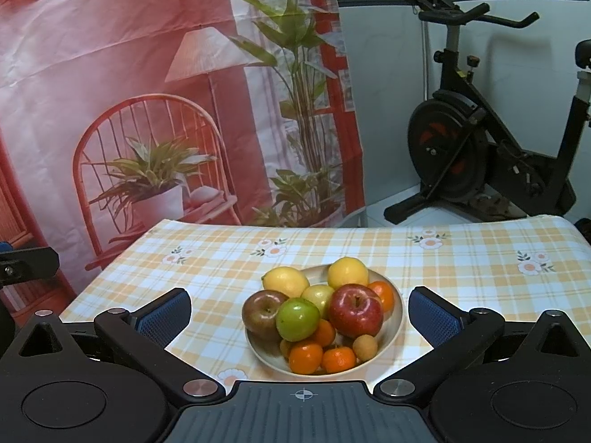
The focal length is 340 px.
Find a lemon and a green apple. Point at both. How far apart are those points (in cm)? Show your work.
Lemon: pixel (288, 281), depth ≈ 41.6 cm
Green apple: pixel (298, 317), depth ≈ 32.8 cm
Difference across the image ≈ 2.3 cm
Depth difference = 41.6 - 32.8 = 8.8 cm
Straight-line distance = √(difference across the image² + depth difference²) = √(2.3² + 8.8²) = 9.1 cm
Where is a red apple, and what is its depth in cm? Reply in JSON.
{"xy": [356, 307], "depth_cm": 34.6}
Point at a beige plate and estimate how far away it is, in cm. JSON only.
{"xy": [266, 352], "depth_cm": 36.5}
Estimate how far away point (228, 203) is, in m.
0.93
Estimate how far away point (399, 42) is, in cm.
142.9
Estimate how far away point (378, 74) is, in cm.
143.2
